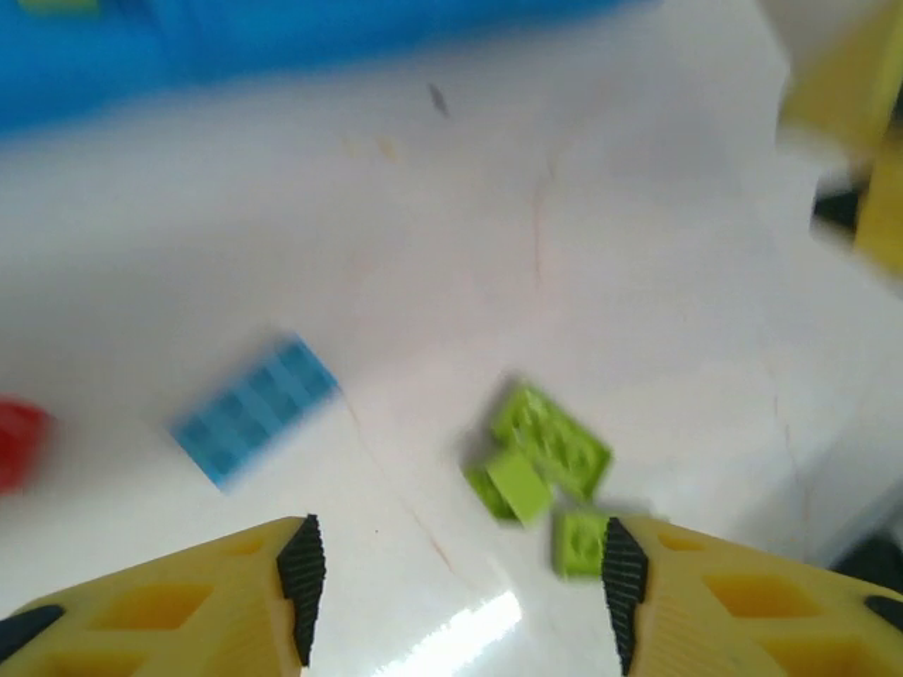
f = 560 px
<question>What is the forward (approach-axis) distance from the jaw tips to the blue lego at (289, 381)?</question>
<answer>About 5.2 in.</answer>
<question>Horizontally speaking, is the red lego at (23, 422) right of the tool tip? Yes or no?</question>
<answer>No.</answer>
<question>Compute the distance along the gripper's forward axis from the finger tips to the red lego at (23, 422).</question>
<answer>About 3.7 in.</answer>
<question>Left of the end effector or right of it, where's the blue lego at (289, 381)?</question>
<answer>Left.</answer>
